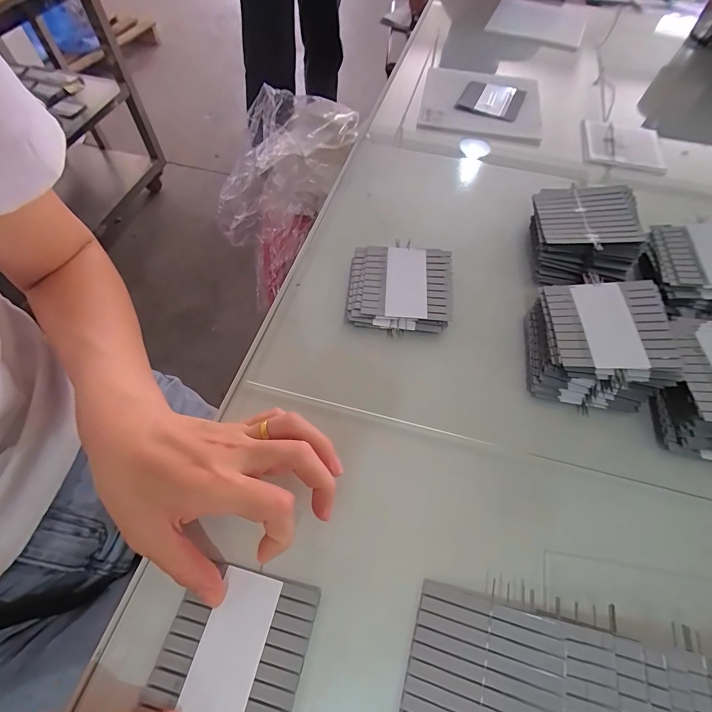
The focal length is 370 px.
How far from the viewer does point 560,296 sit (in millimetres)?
308

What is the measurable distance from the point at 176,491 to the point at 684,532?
322 millimetres

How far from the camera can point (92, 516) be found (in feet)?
1.057

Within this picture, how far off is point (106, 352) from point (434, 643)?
0.280m

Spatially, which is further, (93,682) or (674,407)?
(674,407)

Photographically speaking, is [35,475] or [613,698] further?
[35,475]

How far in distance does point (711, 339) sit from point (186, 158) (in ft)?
6.739

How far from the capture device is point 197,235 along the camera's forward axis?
1669 millimetres

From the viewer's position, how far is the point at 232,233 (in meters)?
0.694

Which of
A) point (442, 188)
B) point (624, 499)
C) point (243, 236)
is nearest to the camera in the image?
point (624, 499)

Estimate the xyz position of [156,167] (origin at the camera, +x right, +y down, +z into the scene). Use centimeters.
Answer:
(-81.5, -76.7, 152.8)

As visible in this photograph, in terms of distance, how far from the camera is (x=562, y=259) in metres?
0.344

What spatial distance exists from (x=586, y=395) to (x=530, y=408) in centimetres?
4.4

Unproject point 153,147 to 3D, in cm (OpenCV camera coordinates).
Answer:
(-80.4, -83.0, 148.9)

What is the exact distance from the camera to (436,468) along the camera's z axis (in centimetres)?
26.9

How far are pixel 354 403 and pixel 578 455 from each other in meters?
0.167

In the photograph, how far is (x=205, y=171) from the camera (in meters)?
1.715

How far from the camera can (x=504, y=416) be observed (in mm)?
287

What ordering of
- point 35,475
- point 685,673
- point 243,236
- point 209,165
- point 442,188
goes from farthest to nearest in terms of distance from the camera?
point 209,165
point 243,236
point 442,188
point 35,475
point 685,673

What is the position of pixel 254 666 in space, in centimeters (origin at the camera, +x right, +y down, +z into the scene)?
(-5.5, 17.0, 20.5)

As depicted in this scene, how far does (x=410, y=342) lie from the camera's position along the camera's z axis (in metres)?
0.315

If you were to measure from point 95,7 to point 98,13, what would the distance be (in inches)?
0.84

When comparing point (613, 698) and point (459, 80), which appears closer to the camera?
point (613, 698)
